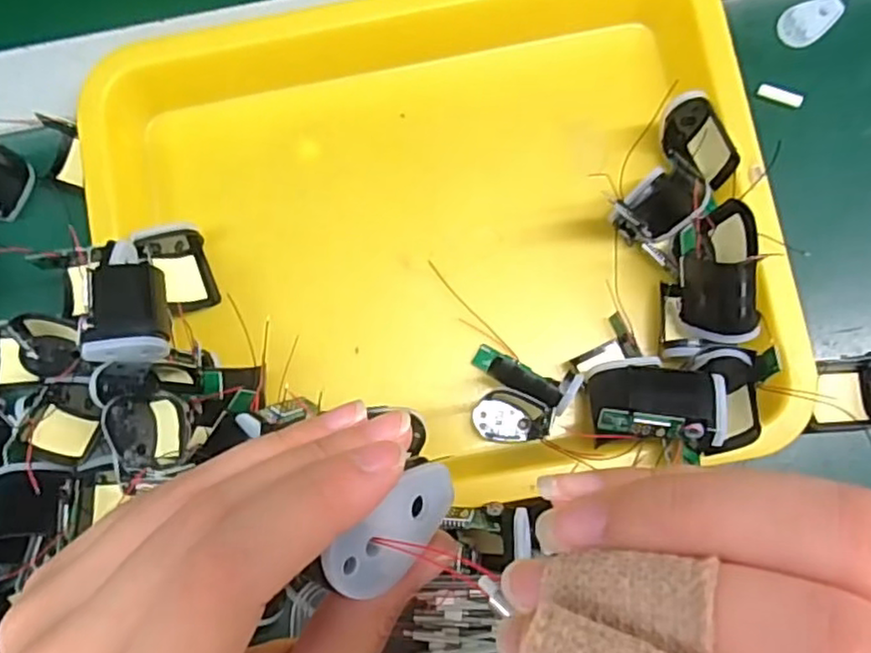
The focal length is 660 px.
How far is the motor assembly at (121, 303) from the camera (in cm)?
31.2
